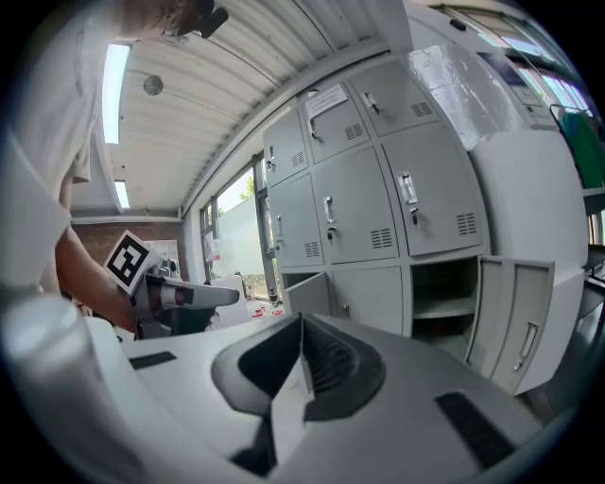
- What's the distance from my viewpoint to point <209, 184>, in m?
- 2.422 m
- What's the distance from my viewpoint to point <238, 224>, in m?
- 2.354 m
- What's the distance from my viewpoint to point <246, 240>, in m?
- 2.231 m
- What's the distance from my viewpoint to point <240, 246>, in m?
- 2.327 m
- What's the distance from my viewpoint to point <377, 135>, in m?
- 0.437 m
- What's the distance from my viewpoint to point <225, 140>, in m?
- 1.823 m
